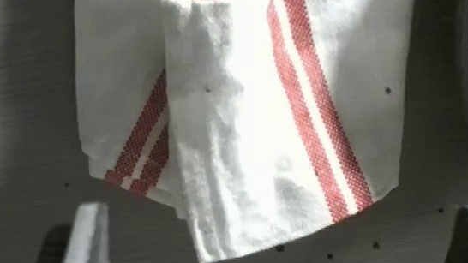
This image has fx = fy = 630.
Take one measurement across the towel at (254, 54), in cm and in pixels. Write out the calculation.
Real size ≈ 16.7 cm
Opposite edges: (77, 35), (404, 70)
Size in the image = √((404 - 77)² + (70 - 35)²) = 329 px
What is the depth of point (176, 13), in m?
0.263
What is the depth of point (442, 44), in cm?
33.7
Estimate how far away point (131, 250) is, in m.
0.364
